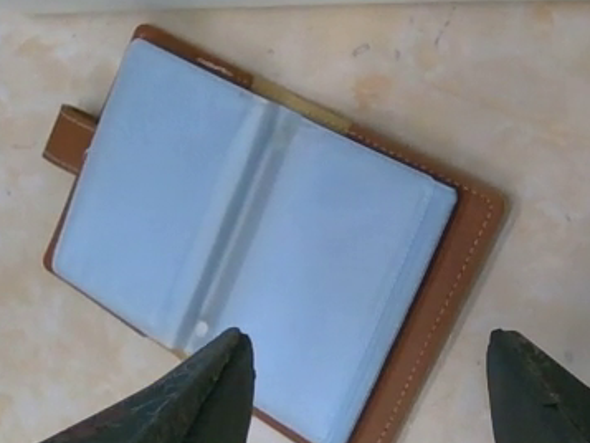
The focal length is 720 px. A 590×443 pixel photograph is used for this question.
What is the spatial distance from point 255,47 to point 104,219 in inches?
3.27

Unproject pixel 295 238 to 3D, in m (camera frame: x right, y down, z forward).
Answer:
(0.001, 0.006, 0.239)

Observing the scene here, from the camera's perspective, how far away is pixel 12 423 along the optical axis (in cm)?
31.4

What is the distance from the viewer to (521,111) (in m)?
0.21

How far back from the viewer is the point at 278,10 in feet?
0.84

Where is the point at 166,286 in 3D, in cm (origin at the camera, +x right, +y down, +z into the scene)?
(-4.5, 2.3, 26.2)

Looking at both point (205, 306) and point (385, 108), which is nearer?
point (385, 108)

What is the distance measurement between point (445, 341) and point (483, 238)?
0.114 ft

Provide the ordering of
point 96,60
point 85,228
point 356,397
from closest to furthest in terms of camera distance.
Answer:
point 356,397 < point 85,228 < point 96,60

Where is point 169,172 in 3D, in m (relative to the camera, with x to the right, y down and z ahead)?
(-0.043, -0.017, 0.261)

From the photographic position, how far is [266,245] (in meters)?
0.24

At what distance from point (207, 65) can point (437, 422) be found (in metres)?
0.15

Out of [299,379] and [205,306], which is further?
[205,306]

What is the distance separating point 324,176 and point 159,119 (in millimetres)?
67

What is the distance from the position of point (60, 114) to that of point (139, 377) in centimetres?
10.4

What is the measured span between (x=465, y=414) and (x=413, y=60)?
0.11 meters

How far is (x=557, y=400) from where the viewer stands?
0.10m

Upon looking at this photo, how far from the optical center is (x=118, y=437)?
0.301 ft

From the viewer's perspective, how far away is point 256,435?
254 mm

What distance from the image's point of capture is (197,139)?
25.6 centimetres

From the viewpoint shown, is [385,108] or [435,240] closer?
[435,240]

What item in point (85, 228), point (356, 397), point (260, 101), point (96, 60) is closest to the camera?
point (356, 397)

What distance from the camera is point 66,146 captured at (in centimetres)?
28.4
